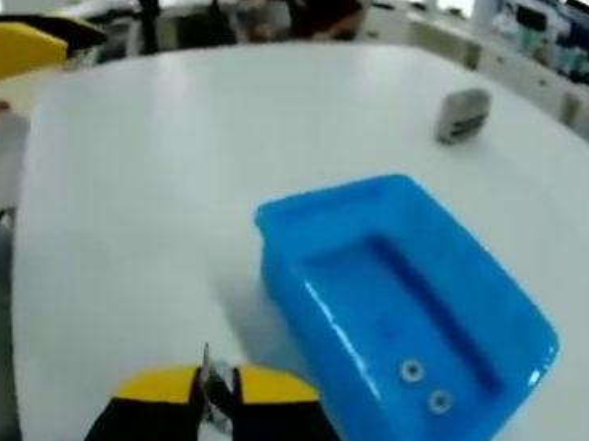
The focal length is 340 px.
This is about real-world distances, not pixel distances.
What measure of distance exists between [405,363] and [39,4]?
4.362 meters

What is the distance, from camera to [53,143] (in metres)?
0.317

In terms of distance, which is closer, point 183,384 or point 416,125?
point 183,384

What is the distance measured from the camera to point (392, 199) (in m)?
0.243

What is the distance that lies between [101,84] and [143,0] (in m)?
0.419

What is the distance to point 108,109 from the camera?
398 mm

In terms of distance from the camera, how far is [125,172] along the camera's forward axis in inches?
11.46

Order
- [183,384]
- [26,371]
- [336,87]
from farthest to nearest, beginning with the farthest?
1. [336,87]
2. [26,371]
3. [183,384]

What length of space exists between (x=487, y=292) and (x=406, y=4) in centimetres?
590.7

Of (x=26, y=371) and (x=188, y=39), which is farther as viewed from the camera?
(x=188, y=39)

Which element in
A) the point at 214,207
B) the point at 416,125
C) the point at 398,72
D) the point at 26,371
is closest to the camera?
the point at 26,371

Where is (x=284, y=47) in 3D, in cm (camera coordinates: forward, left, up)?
(75.3, 0.6, 41.7)

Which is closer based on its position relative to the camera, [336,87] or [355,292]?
[355,292]

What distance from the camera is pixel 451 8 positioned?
4.131 m

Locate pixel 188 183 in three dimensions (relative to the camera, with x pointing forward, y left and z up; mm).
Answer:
(291, 94, 33)

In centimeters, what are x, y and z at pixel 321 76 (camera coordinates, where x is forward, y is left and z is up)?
(58.9, -6.0, 26.2)

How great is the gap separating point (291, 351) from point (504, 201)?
0.313 metres

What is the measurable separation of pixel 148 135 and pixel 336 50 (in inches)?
24.80

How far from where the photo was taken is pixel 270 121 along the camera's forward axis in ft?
1.345

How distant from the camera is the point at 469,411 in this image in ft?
0.531

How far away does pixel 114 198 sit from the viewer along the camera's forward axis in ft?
0.858

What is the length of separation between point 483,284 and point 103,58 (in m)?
2.353

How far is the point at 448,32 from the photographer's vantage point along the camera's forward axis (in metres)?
2.590
